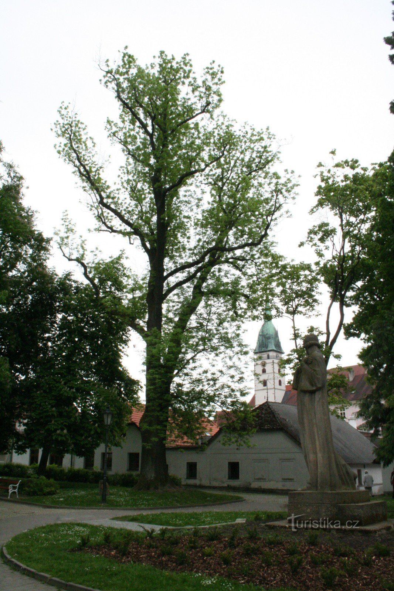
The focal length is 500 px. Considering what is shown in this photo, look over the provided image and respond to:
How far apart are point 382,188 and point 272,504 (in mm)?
14757

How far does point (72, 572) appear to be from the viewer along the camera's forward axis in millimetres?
7297

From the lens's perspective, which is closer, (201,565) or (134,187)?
(201,565)

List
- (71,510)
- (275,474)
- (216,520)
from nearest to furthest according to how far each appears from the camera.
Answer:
(216,520) < (71,510) < (275,474)

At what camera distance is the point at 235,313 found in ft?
81.6

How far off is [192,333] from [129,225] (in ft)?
21.6

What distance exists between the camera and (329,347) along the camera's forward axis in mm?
23922

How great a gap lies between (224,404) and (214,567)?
1591cm

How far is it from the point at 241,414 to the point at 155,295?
277 inches

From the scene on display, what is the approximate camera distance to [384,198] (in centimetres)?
2061

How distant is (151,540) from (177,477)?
23724mm

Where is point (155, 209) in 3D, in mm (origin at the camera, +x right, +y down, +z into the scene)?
(-2184, -4495, 26125)

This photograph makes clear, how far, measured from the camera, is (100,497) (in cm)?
2041

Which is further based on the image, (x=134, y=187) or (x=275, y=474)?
(x=275, y=474)

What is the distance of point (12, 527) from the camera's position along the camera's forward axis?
1280cm

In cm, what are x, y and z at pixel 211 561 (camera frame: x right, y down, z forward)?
(21, 398, 744)

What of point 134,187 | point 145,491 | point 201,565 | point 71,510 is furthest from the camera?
point 134,187

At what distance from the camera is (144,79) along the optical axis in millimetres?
22969

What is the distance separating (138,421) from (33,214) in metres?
18.9

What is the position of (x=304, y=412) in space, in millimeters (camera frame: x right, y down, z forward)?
(2293, 2515, 10656)

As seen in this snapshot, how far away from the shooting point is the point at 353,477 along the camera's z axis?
10.4m

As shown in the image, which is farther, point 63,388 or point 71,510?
point 63,388

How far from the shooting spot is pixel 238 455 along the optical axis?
33.3m
